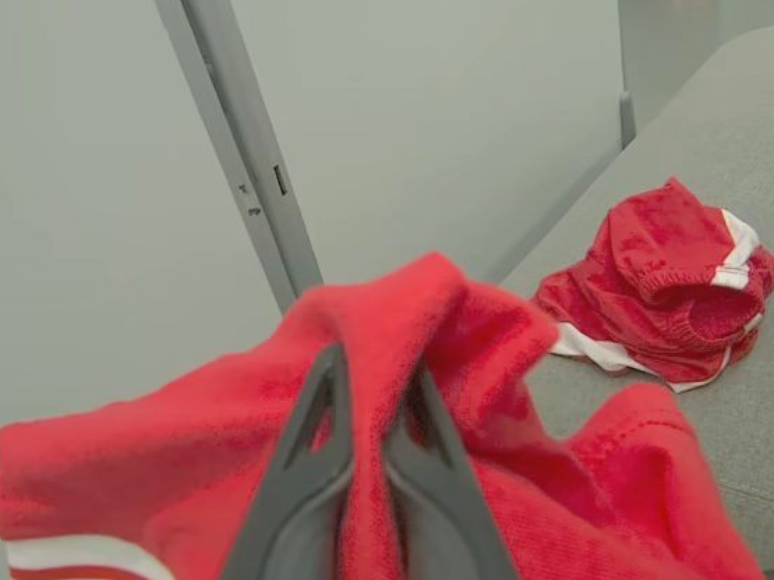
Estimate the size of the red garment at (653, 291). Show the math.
True size ~ 13.9 cm
Edge pixels: (596, 237), (728, 363)
Size in the image = sqrt((728 - 596)**2 + (363 - 237)**2) = 182 px
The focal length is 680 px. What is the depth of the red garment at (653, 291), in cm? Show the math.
Distance = focal length * true size / size in the image = 680 * 13.9 / 182 = 51.9 cm
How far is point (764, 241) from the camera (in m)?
0.61
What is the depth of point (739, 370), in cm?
50.9
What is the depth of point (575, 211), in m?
0.80
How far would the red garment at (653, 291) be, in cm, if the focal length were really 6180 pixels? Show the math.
Distance = focal length * true size / size in the image = 6180 * 13.9 / 182 = 472.0 cm
